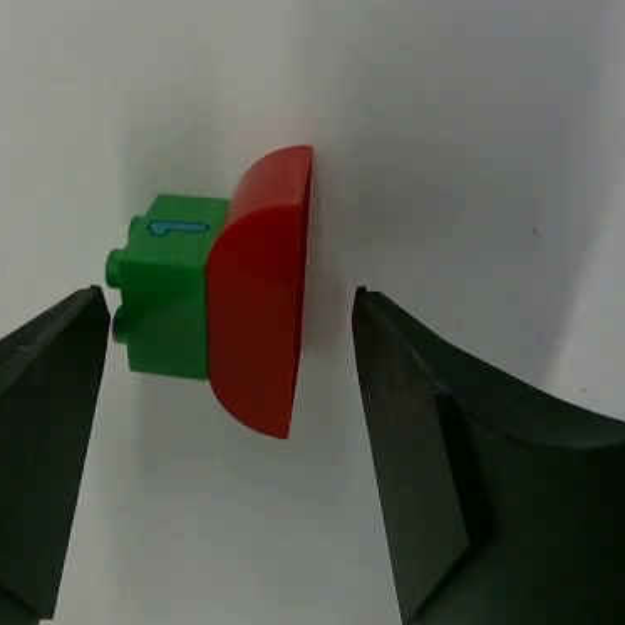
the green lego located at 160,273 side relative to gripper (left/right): left
